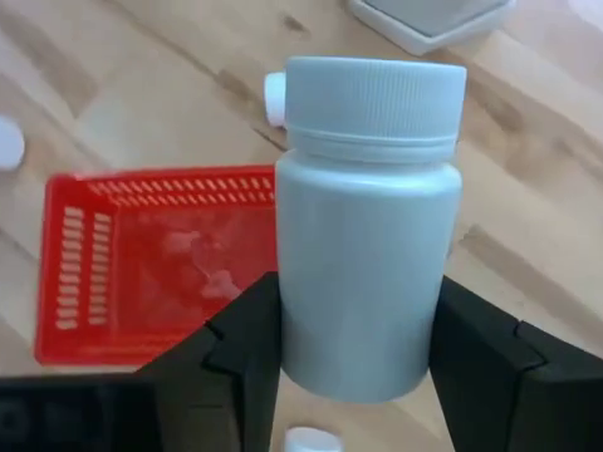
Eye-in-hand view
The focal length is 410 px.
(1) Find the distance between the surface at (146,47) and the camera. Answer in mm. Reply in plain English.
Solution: The surface at (146,47) has a depth from the camera of 323mm.
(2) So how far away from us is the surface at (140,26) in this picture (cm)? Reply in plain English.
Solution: The distance between the lens and the surface at (140,26) is 32.6cm.
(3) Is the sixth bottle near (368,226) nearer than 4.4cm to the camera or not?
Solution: No
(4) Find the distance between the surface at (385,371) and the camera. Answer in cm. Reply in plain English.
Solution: Relative to the camera, the surface at (385,371) sits at a depth of 8.4cm.
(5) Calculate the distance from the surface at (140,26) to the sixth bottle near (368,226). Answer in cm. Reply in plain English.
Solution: The sixth bottle near (368,226) lies at a distance from the surface at (140,26) of about 32.8cm.
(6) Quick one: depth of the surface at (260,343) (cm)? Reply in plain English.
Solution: The camera sees the surface at (260,343) at a depth of 7.5cm.
